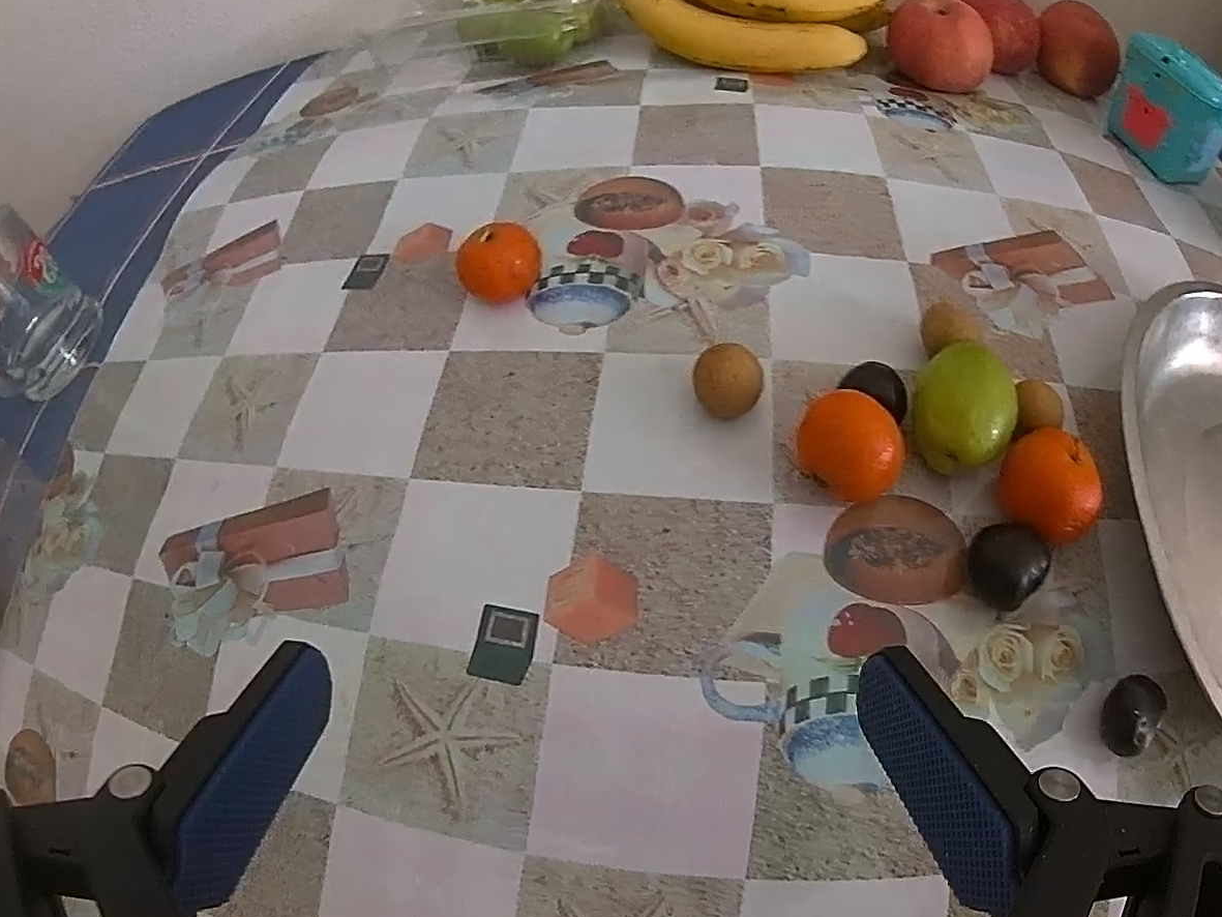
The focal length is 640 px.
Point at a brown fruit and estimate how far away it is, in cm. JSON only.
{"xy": [948, 326], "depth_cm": 21.0}
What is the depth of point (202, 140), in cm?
44.0
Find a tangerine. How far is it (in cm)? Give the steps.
Pixel: (500, 261)
Edge pixels: (455, 262), (540, 262)
Span in pixels = 540 − 455 = 85 px
True span ≈ 3.6 cm
Depth = focal length × true span ÷ span in pixels = 640 × 3.6 ÷ 85 = 27.1 cm
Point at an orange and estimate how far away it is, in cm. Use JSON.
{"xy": [1045, 480], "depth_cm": 16.7}
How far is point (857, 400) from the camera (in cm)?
18.9
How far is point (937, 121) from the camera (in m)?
0.302
